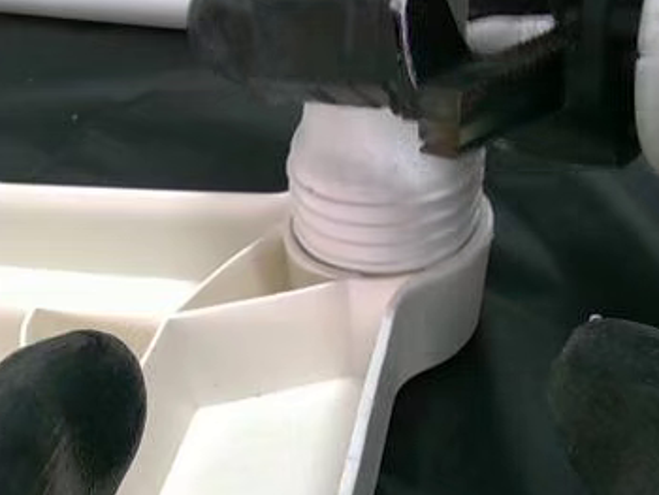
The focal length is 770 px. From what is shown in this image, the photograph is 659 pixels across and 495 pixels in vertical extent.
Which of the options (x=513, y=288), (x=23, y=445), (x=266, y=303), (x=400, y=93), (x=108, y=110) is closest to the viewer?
(x=23, y=445)

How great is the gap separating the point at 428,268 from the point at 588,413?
0.290ft

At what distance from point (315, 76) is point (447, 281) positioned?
6.8 centimetres

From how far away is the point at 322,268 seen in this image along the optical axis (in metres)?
0.184

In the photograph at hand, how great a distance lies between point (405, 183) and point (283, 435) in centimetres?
6.3

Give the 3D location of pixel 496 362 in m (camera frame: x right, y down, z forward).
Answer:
(0.045, 0.031, 0.209)

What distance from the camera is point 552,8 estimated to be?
12.7 cm

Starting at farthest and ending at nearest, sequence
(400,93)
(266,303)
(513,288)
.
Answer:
(513,288)
(266,303)
(400,93)

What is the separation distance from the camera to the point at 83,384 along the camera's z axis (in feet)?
0.272

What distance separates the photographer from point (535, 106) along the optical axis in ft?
0.417

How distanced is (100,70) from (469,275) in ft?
0.795

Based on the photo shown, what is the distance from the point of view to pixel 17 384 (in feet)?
0.245

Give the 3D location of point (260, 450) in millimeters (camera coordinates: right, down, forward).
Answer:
(-16, 47, 173)

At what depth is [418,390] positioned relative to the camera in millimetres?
202

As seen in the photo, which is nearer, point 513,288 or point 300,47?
point 300,47

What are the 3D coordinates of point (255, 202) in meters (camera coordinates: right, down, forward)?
(-0.020, -0.012, 0.208)

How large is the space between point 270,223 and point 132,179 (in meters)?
0.100

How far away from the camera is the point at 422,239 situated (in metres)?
0.176

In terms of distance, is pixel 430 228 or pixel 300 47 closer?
pixel 300 47

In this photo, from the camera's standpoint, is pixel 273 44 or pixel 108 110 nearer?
pixel 273 44

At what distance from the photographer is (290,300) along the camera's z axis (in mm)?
173

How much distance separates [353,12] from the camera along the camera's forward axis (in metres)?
0.122
